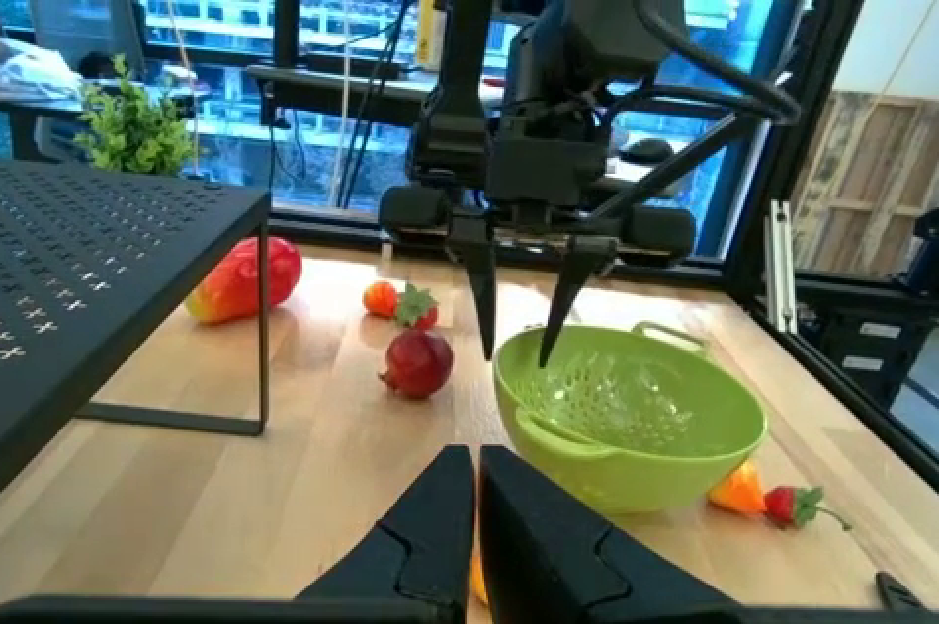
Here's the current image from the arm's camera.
As viewed by the camera, the gripper fingers sit, relative to the green bowl at x=631, y=417, on the left.
In the photo, the green bowl at x=631, y=417 appears, relative to the red fruit at x=420, y=356, more to the right.
